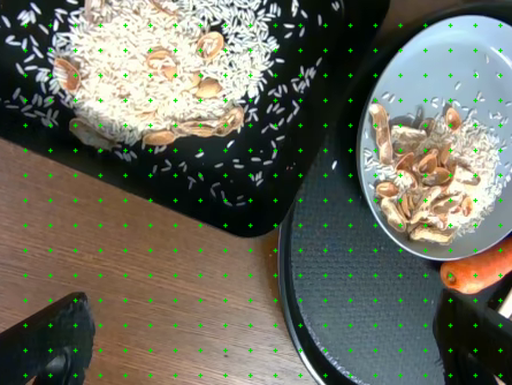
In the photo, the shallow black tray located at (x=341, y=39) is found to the right of the gripper.
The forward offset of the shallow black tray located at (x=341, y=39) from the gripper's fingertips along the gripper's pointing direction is 21.0 centimetres.
